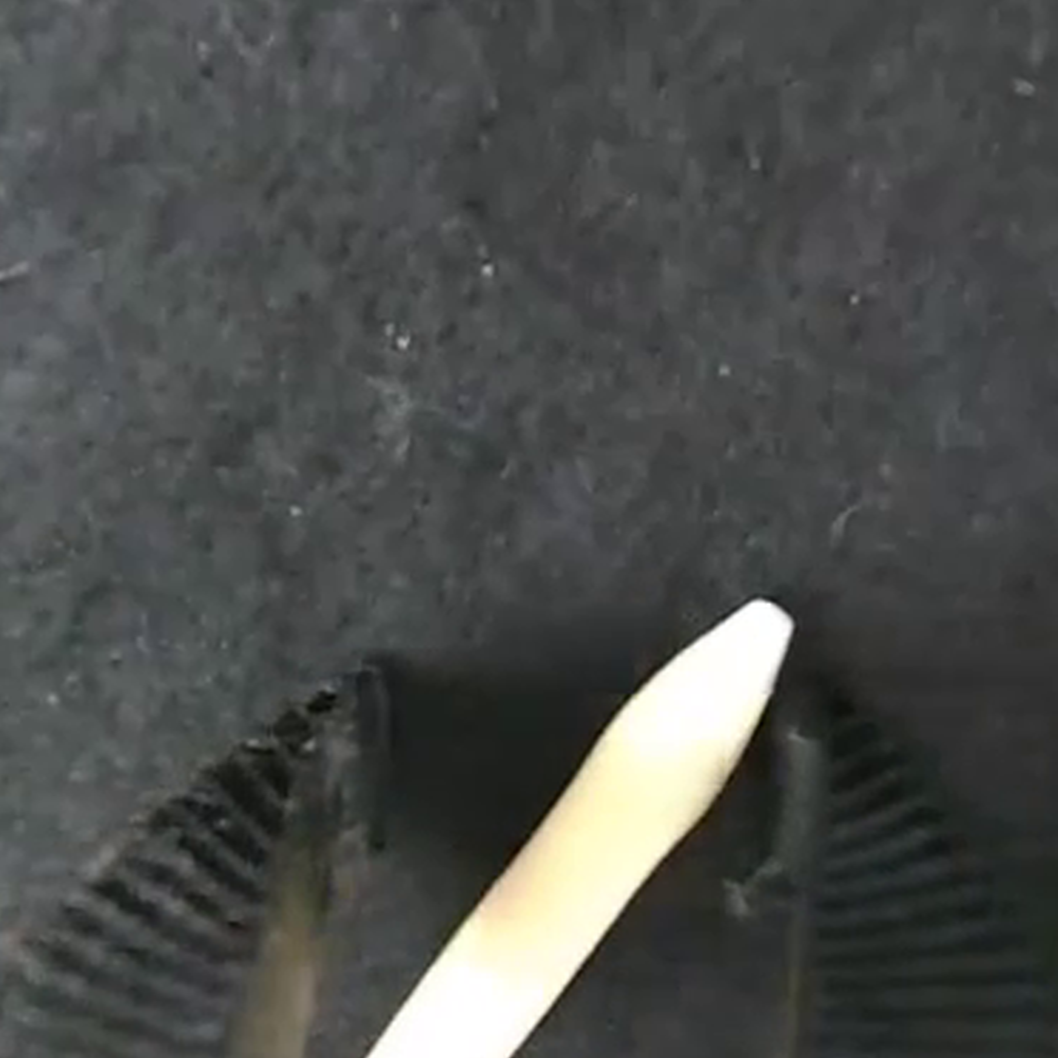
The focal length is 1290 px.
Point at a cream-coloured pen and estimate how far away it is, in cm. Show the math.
Pixel: (658, 763)
Endpoints: (484, 898), (578, 967)
Size in the image = √((578 − 484)² + (967 − 898)²) = 117 px
Real size ≈ 1.1 cm
Distance = focal length × real size / size in the image = 1290 × 1.1 / 117 = 12.1 cm
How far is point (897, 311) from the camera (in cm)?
10.7
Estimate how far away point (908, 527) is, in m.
0.115
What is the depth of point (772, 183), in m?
0.103
